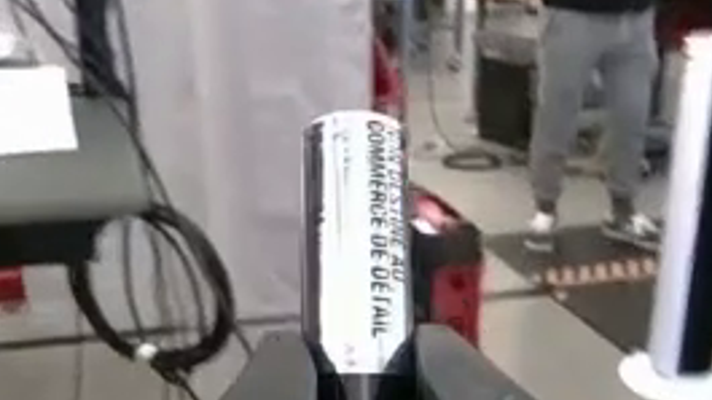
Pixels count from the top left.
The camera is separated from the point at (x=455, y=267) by 234 centimetres.
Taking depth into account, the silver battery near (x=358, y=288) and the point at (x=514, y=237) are 342 centimetres apart.
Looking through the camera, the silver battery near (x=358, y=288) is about 11 centimetres away.
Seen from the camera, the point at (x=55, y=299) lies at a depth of 191 centimetres.
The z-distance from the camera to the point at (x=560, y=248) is 335 centimetres.
